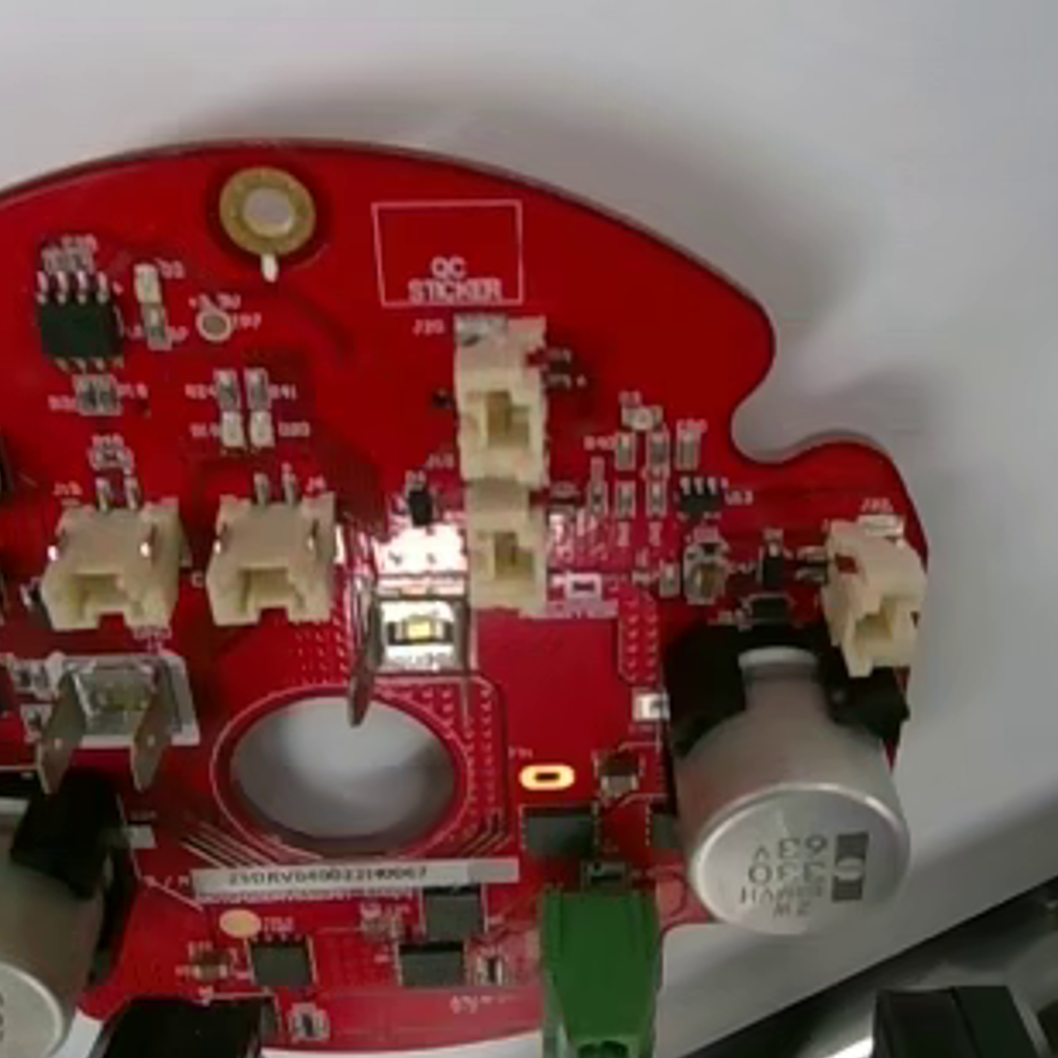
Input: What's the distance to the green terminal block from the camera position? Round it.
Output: Approximately 4 inches.
